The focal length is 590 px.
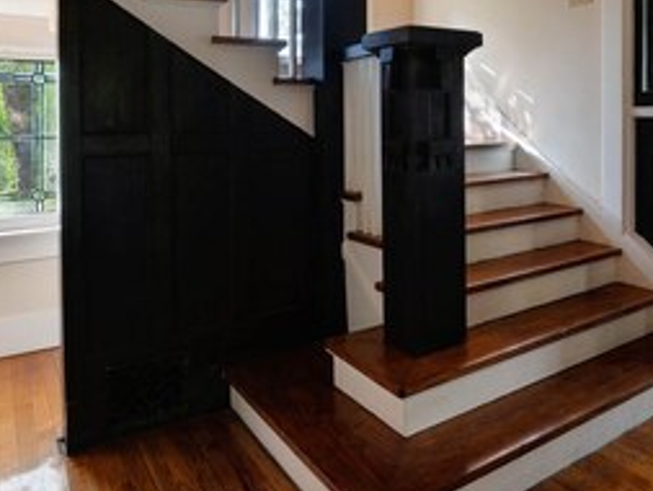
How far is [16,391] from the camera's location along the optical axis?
3.31 m

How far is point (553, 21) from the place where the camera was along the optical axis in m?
2.87

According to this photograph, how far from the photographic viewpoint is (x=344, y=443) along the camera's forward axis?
2050 millimetres

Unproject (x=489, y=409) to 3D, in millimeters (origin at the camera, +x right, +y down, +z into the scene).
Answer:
(591, 551, 2105)

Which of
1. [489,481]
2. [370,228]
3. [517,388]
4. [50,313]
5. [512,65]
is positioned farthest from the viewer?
[50,313]

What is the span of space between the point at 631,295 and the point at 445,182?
1182 mm

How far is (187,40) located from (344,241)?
1089 millimetres

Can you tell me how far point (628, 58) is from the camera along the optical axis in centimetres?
245

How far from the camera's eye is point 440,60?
1964 mm

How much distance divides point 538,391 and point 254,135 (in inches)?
61.7

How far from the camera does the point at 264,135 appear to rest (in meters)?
2.70

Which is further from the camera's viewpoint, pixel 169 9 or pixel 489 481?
pixel 169 9

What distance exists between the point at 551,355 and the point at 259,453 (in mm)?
1115

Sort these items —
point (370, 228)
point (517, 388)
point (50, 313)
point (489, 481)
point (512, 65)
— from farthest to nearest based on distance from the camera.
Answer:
1. point (50, 313)
2. point (512, 65)
3. point (370, 228)
4. point (517, 388)
5. point (489, 481)

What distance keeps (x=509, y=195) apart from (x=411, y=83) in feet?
4.21

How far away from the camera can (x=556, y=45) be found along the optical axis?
2885 millimetres

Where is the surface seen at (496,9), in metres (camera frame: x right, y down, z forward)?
(1.03, -1.42, 3.25)

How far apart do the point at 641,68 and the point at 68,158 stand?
243 centimetres

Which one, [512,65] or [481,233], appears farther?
[512,65]

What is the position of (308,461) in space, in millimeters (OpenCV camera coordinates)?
(-5, 615, 1993)

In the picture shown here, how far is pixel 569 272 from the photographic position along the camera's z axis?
259 cm

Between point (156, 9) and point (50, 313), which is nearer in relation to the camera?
point (156, 9)

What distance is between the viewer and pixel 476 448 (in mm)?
1897
